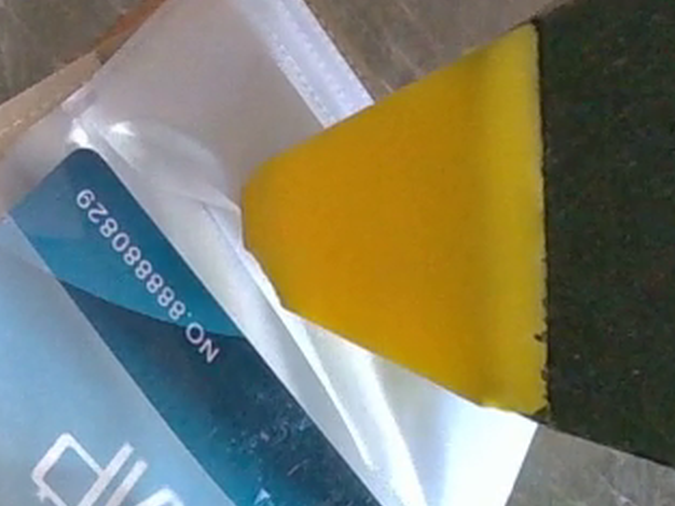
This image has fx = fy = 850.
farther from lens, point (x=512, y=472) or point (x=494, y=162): Point (x=512, y=472)
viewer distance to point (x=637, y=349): 0.08 metres
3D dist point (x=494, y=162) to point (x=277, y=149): 0.06 metres
